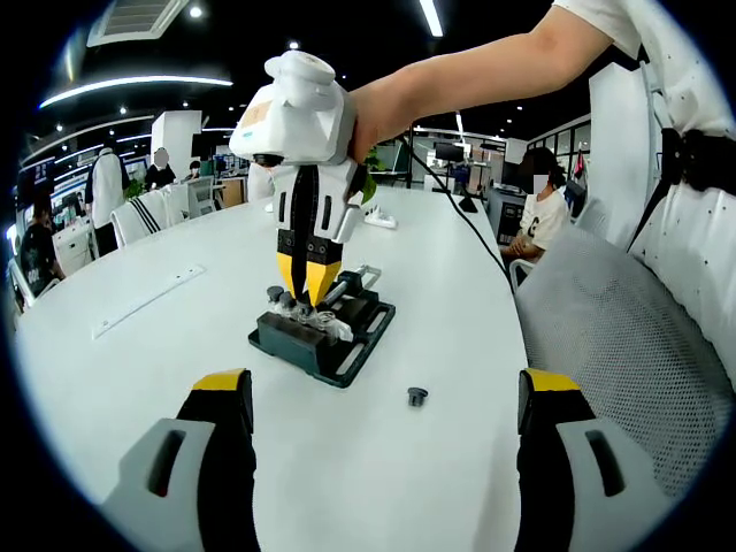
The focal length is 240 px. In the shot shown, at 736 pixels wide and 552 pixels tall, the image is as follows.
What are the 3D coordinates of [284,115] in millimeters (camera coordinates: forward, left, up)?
(111, 54, 88)

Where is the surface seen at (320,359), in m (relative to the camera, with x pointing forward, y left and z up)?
(0.213, 0.056, -0.084)

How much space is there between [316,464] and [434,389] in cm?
13.2

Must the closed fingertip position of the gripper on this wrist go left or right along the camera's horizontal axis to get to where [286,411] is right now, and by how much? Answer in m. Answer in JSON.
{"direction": "left", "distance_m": 0.086}

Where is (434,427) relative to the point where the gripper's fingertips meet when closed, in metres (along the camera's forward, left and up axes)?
(0.059, -0.044, -0.078)

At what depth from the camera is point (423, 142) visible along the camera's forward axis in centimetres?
504.3

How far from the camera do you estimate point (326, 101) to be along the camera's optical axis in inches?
4.68

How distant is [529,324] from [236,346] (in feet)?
1.344

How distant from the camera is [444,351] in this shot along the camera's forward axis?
0.266 meters

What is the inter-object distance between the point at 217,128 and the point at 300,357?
20.949 ft

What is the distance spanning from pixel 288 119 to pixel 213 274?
40.5cm

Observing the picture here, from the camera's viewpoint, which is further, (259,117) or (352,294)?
(352,294)

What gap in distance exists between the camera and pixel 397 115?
0.548ft

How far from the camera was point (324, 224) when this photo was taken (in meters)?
0.188

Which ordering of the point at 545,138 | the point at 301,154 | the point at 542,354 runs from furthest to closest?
the point at 545,138, the point at 542,354, the point at 301,154

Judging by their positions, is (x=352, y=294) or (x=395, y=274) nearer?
(x=352, y=294)

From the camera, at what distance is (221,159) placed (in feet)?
13.955

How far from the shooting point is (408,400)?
0.659 feet

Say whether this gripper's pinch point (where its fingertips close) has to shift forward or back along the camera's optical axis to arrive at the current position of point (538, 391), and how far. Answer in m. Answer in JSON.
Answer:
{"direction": "back", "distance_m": 0.043}

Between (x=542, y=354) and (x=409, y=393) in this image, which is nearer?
(x=409, y=393)

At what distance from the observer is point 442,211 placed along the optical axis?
3.463 feet

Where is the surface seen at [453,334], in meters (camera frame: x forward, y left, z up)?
(0.296, -0.096, -0.083)

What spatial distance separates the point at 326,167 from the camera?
6.76 inches

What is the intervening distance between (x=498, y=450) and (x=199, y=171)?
13.348ft

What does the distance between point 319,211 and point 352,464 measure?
202 mm

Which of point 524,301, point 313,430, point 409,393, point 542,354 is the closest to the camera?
point 313,430

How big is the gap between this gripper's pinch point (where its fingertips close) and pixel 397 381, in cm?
12.2
